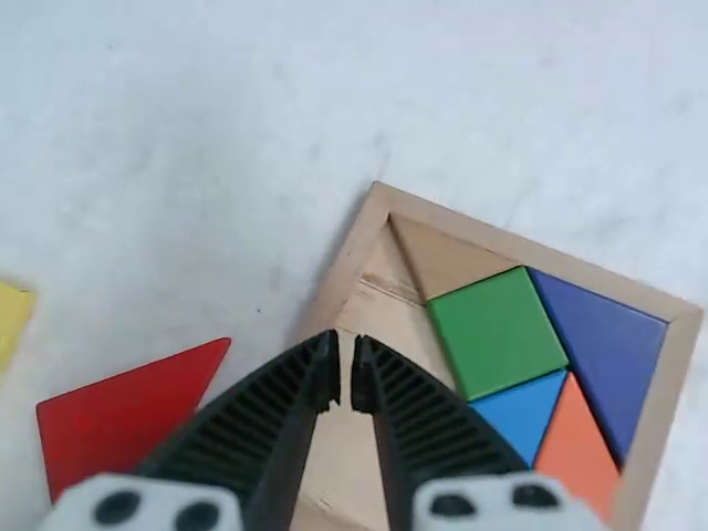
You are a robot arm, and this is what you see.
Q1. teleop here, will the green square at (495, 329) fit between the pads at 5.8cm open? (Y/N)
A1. Y

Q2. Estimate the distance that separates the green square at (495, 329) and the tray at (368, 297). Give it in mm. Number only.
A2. 43

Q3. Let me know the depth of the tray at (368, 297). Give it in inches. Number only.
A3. 6.7

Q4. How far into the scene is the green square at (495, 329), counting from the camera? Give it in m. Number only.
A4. 0.159

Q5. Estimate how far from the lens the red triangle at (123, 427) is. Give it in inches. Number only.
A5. 6.4

